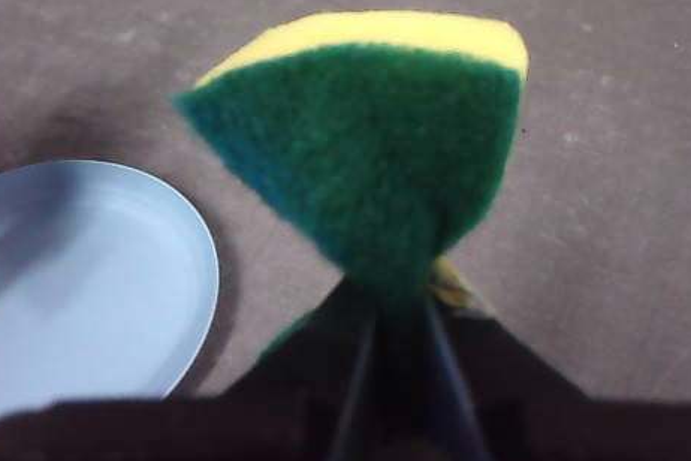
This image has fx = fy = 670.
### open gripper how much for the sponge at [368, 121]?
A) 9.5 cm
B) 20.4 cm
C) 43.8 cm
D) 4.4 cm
D) 4.4 cm

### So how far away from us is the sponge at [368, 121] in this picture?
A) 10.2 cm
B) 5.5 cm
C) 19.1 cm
A) 10.2 cm

